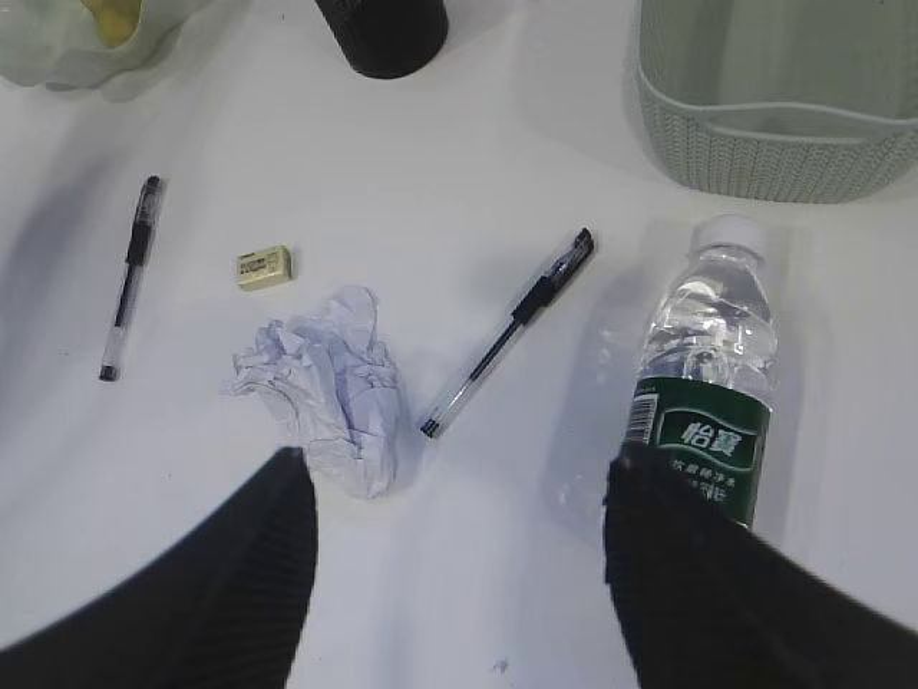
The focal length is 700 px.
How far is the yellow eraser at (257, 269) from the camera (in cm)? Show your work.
Actual span: about 3.6 cm
Edge pixels: (237, 275), (290, 262)
Apparent span = sqrt((290 - 237)^2 + (275 - 262)^2) = 55 px
Depth = focal length * actual span / apparent span = 700 * 3.6 / 55 = 45.8 cm
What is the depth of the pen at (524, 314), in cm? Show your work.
Actual span: about 14.8 cm
Edge pixels: (424, 433), (592, 235)
Apparent span = sqrt((592 - 424)^2 + (433 - 235)^2) = 260 px
Depth = focal length * actual span / apparent span = 700 * 14.8 / 260 = 39.8 cm
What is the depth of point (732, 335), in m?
0.322
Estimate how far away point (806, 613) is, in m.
0.071
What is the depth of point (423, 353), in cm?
41.3
